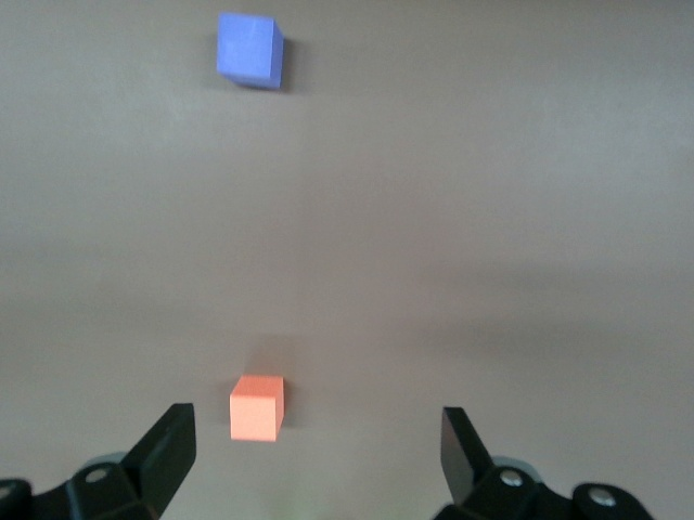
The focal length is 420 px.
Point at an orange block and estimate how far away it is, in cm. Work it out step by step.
Pixel: (258, 408)
Endpoints: (257, 375), (257, 440)
Apparent span = 440 − 375 = 65 px
Physical span ≈ 8.7 cm
Distance = focal length × physical span ÷ apparent span = 420 × 8.7 ÷ 65 = 56.2 cm
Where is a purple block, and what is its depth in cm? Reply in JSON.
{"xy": [249, 50], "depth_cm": 45.4}
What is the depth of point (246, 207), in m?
0.550
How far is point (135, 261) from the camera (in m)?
0.569
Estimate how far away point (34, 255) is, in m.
0.569
